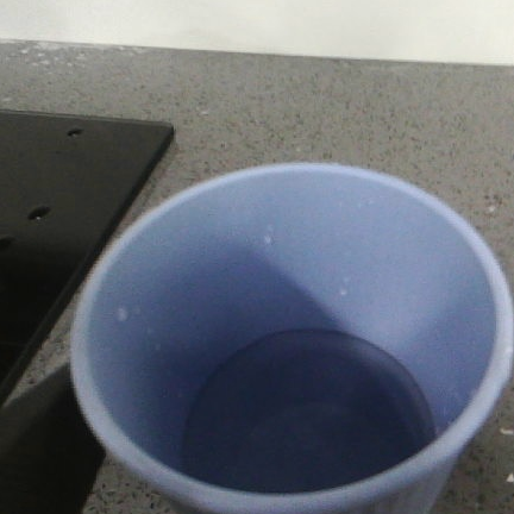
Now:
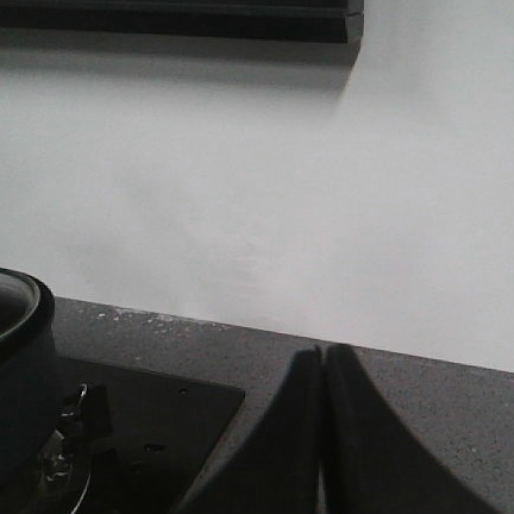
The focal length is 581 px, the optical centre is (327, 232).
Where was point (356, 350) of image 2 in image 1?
[339, 63]
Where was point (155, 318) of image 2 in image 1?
[32, 47]
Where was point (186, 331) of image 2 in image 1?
[79, 59]
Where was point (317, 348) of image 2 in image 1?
[281, 65]
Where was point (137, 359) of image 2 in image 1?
[6, 101]
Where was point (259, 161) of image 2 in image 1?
out of view
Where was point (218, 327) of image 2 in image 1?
[128, 52]
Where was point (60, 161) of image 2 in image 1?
out of view
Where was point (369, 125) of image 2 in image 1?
out of view
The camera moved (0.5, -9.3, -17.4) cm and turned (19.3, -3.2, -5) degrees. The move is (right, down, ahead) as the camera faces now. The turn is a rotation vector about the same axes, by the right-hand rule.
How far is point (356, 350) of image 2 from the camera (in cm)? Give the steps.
In image 1: (339, 63)
Lens distortion: small
Corrected for the turn = (339, 63) rotated by (-19.3, 3.2, 5) degrees = (376, 266)
Parallax in y = 266 − 350 = -84 px
Pixels from centre = 266 − 232 = 34 px
Depth = (focal length × move down − pixels from centre × move ahead) / parallax = (581 × (-9.3) − 34 × (-17.4)) / (-84) = (-5403.3 − (-591.6)) / (-84) = -4811.7 / (-84) = 57.3 cm
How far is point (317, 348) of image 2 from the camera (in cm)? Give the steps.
In image 1: (281, 65)
Lens distortion: small
Corrected for the turn = (281, 65) rotated by (-19.3, 3.2, 5) degrees = (321, 263)
Parallax in y = 263 − 348 = -85 px
Pixels from centre = 263 − 232 = 31 px
Depth = (focal length × move down − pixels from centre × move ahead) / parallax = (581 × (-9.3) − 31 × (-17.4)) / (-85) = (-5403.3 − (-539.4)) / (-85) = -4863.9 / (-85) = 57.2 cm
